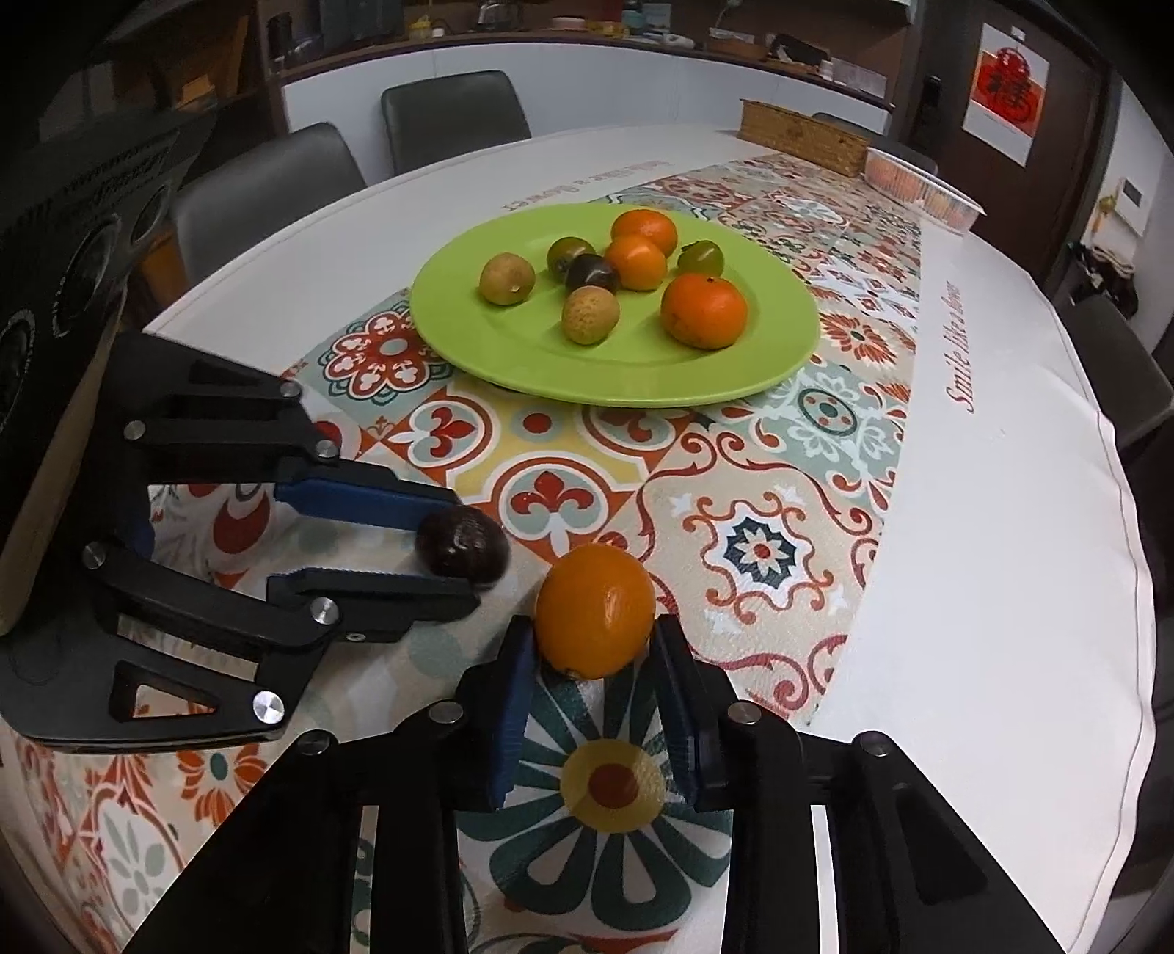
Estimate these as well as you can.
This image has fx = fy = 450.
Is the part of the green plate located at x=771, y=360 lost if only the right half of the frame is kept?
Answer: No.
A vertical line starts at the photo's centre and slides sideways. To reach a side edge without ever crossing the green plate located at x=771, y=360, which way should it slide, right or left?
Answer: Left.
